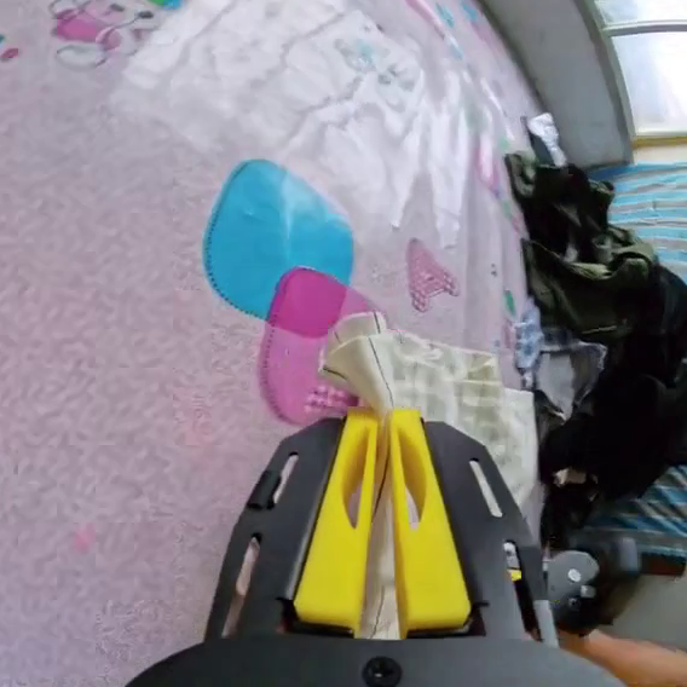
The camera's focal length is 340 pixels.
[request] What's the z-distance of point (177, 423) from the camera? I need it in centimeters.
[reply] Around 17.2 cm.
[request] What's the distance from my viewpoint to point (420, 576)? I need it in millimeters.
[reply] Around 59 mm.
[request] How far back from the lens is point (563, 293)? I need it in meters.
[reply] Around 0.647 m.
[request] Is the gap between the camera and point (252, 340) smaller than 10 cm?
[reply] No.
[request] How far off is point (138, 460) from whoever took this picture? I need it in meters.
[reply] Around 0.153 m.
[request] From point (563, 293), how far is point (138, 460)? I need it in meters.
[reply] Around 0.781 m.
